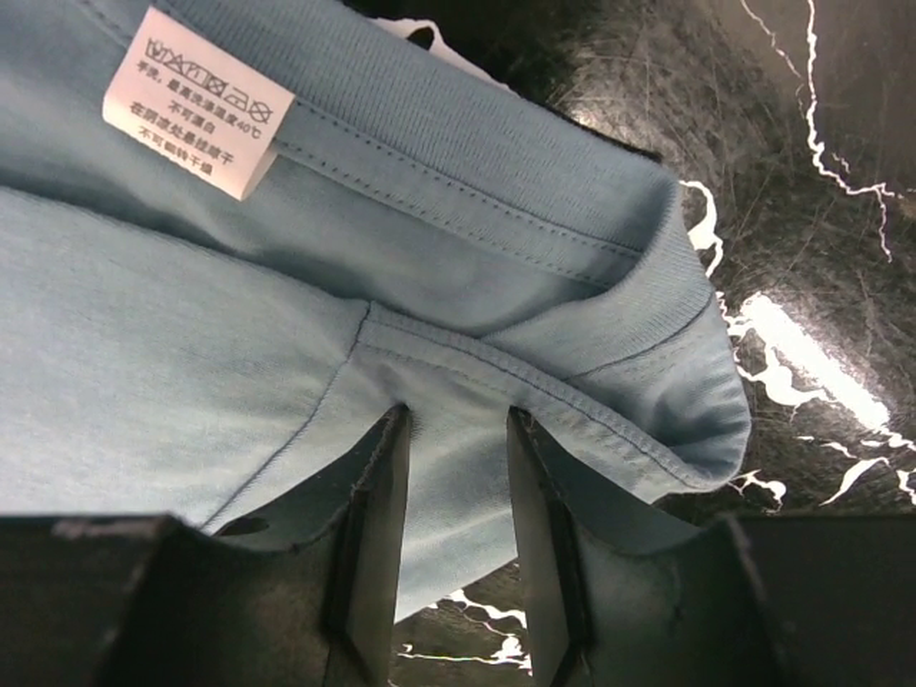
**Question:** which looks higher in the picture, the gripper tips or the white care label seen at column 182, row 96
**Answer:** the white care label seen at column 182, row 96

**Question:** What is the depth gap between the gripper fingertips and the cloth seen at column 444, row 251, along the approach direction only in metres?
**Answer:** ~0.012 metres

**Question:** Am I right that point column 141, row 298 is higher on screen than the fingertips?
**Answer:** yes

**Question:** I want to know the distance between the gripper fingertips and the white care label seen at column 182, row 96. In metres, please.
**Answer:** ~0.095 metres

